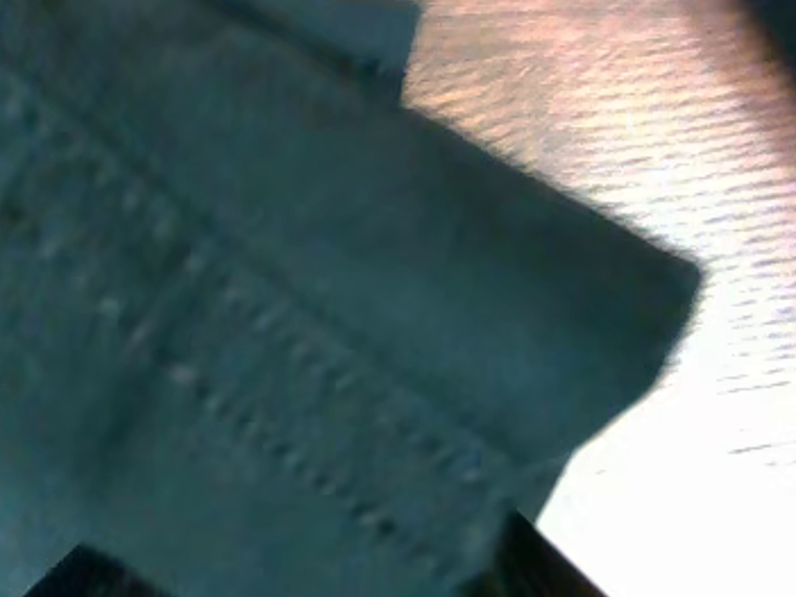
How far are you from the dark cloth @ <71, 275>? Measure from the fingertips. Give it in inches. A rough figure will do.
about 2 in

